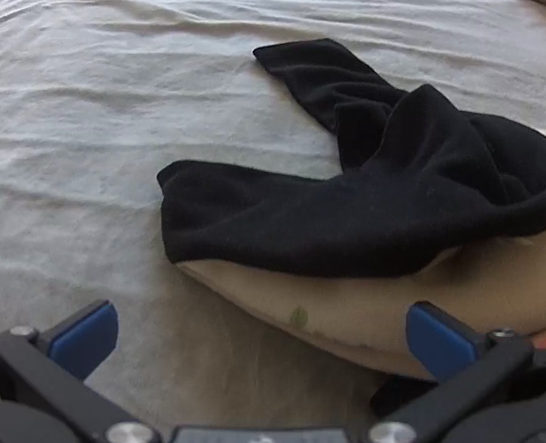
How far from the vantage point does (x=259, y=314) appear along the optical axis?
20.9cm

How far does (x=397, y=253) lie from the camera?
16.1 centimetres

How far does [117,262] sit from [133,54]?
0.22m

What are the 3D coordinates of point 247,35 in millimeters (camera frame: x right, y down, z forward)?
(-24, -179, 407)

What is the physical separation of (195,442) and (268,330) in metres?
0.16

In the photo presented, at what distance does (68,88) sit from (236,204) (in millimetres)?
207

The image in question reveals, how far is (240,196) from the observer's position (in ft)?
0.79

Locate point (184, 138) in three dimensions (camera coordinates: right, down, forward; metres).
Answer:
(-0.062, -0.058, 0.309)

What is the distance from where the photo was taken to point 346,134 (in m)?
0.30

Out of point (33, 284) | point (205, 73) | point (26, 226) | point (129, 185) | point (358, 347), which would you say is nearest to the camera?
point (358, 347)

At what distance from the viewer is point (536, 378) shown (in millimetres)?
84

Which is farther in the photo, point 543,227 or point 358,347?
point 358,347

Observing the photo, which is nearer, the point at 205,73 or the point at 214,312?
the point at 214,312

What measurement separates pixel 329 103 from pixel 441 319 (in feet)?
0.80

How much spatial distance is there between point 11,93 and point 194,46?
17.3 centimetres

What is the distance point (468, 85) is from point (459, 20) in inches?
6.45

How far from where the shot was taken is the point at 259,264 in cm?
19.3

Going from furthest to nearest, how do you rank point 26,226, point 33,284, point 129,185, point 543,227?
point 129,185 > point 26,226 > point 33,284 > point 543,227

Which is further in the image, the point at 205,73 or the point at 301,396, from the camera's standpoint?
the point at 205,73

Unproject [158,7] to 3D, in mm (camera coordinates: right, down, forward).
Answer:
(-122, -228, 430)

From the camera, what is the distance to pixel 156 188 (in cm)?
27.7

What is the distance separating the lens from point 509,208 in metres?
0.15

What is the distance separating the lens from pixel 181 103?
1.098ft
